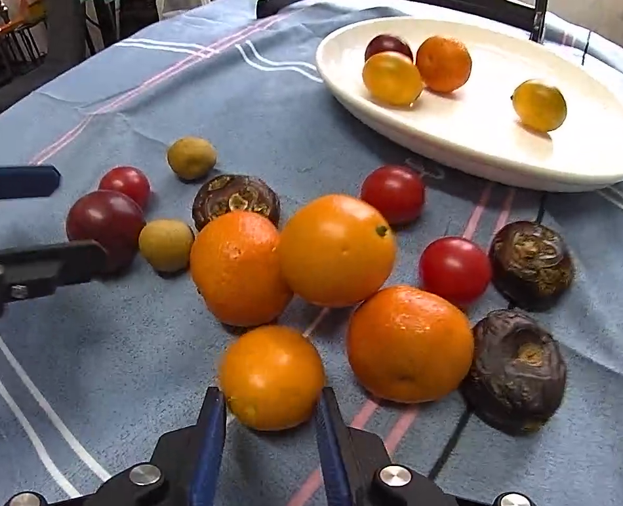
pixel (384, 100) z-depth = 10.1 inches.
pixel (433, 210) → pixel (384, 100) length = 3.7 inches.
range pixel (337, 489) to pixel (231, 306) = 3.2 inches.
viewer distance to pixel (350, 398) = 5.6 inches.
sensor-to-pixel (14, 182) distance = 6.4 inches.
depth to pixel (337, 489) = 3.1 inches.
